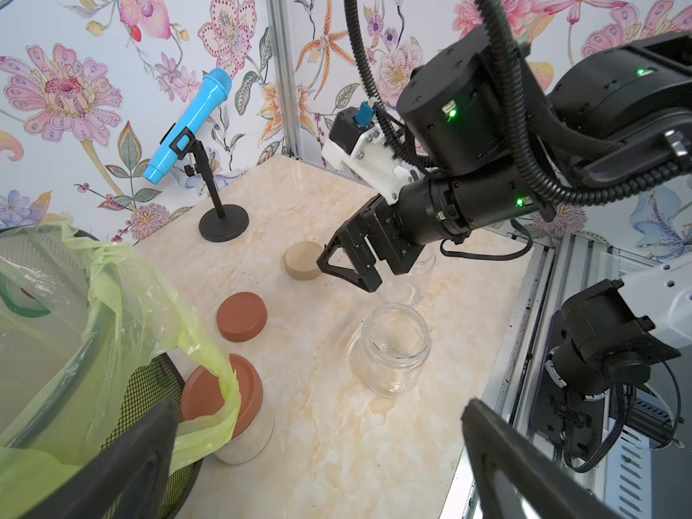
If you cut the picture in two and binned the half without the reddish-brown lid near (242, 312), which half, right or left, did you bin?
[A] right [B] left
A
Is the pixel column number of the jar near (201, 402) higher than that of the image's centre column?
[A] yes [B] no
B
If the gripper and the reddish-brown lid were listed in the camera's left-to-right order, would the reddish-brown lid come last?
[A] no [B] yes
A
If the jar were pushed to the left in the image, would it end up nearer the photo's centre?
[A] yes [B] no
B
